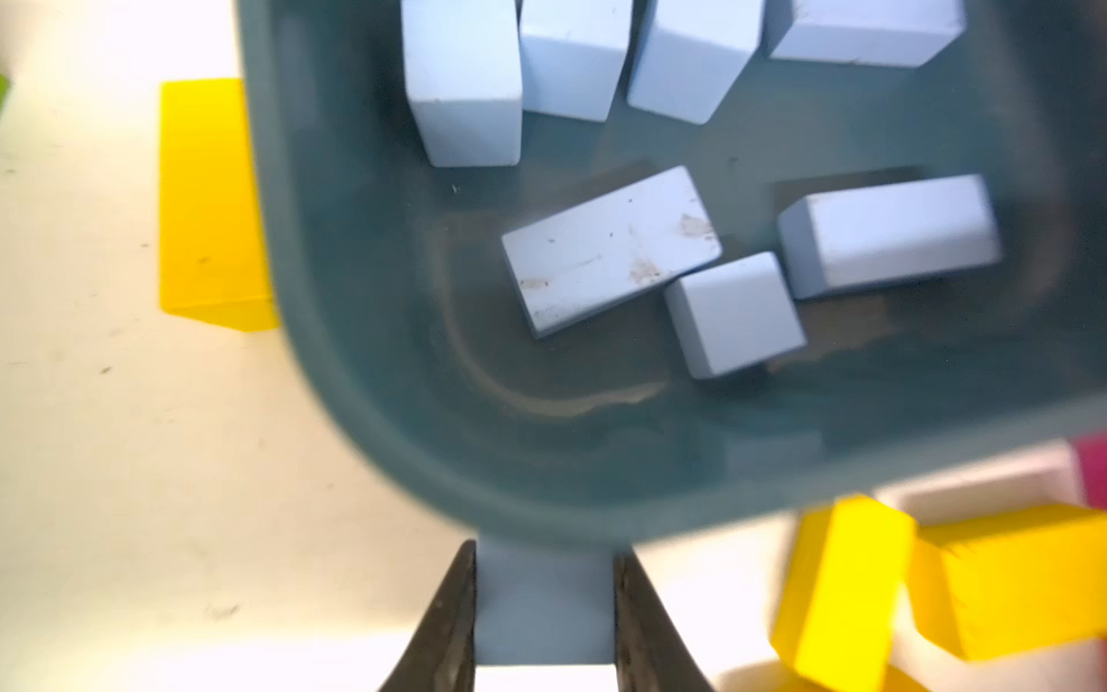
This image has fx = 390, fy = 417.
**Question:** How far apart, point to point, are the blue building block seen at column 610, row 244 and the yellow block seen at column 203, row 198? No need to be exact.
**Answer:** I'd say 105 mm.

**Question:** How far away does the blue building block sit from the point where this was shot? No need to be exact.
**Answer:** Its depth is about 114 mm.

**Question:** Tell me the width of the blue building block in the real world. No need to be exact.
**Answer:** It's about 30 mm across.

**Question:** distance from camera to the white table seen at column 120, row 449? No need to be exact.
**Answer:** 112 mm from the camera.

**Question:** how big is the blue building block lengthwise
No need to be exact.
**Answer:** around 61 mm

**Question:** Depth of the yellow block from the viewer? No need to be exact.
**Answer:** 95 mm.

